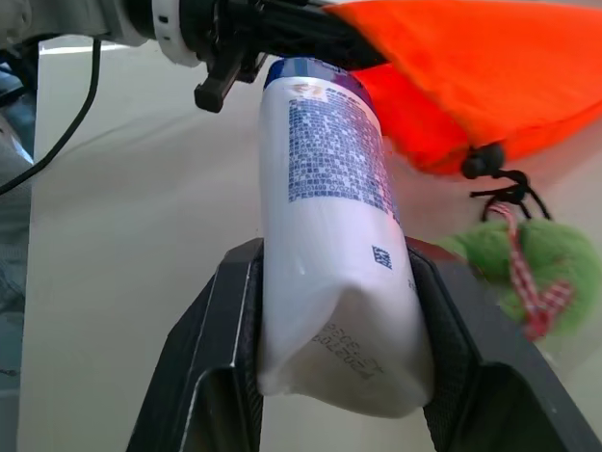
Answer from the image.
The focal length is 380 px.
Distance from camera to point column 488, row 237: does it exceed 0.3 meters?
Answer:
No.
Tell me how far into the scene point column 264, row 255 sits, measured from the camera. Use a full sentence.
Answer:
The camera depth at point column 264, row 255 is 0.077 meters.
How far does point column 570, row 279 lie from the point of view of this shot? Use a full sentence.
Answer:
In this image, the depth of point column 570, row 279 is roughly 0.126 meters.
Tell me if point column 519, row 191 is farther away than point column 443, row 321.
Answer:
Yes.
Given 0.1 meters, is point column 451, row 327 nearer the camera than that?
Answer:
Yes.
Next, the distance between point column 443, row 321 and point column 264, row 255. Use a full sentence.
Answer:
Point column 443, row 321 and point column 264, row 255 are 0.035 meters apart.
